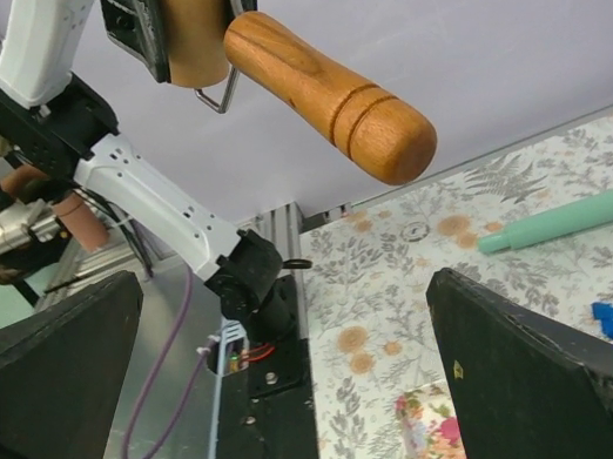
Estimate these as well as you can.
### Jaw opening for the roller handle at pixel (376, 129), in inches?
I'd put it at 1.0 in.

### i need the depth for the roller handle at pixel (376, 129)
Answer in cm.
Close to 17.4 cm.

